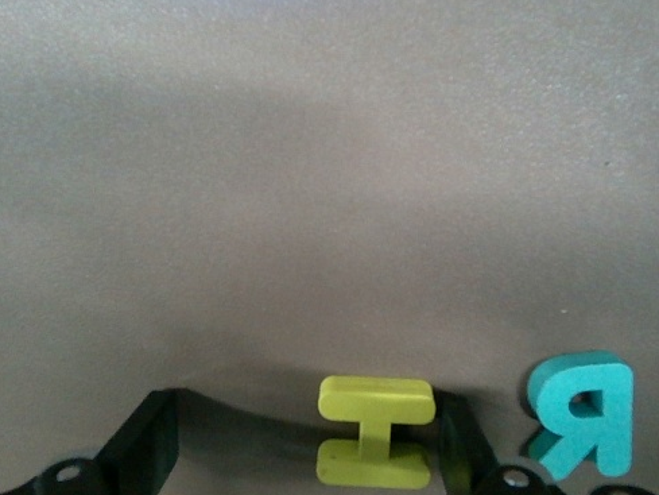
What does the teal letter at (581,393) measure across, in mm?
About 25 millimeters across.
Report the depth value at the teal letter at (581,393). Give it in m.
0.144 meters from the camera.
